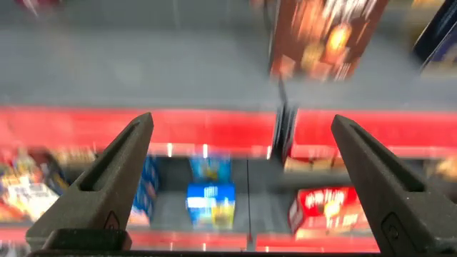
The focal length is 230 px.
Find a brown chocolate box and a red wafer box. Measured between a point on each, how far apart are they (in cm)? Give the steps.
Brown chocolate box: pixel (325, 28), depth ≈ 22.3 cm
Red wafer box: pixel (325, 210), depth ≈ 47.4 cm
Gap in the image plane ≈ 28.7 cm
Depth gap = 47.4 - 22.3 = 25.1 cm
Distance = sqrt(gap in the image plane^2 + depth gap^2) = sqrt(28.7^2 + 25.1^2) = 38.1 cm
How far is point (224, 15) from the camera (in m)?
0.346
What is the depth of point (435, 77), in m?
0.259
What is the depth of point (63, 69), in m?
0.267
